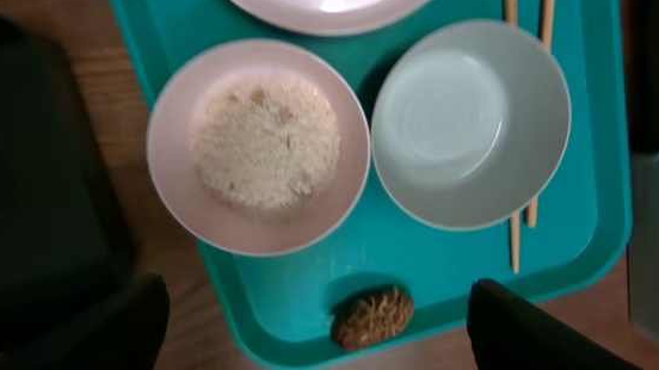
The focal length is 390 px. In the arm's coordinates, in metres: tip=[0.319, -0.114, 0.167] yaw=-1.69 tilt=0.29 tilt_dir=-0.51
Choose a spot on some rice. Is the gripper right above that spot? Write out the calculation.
Rice: pixel (266, 133)
Spot straight below the gripper: (292, 165)
Error right in the image ≈ -0.015 m
Error up in the image ≈ 0.019 m
Image right, in the arm's axes = (cos(yaw), sin(yaw)) = (cos(-1.69), sin(-1.69)) = (-0.119, -0.993)
Image up, in the arm's axes = (-sin(yaw), cos(yaw)) = (0.993, -0.119)
Move = error right · image right + error up · image up = -0.015 · (-0.119, -0.993) + 0.019 · (0.993, -0.119) = (0.021, 0.013) m
Target = tip + move = (0.319, -0.114) + (0.021, 0.013) = (0.340, -0.101) m
Length of the move = √(0.021² + 0.013²) = 0.025 m
Lined up (within 0.02 m)? 0.025 ≥ 0.02, so no
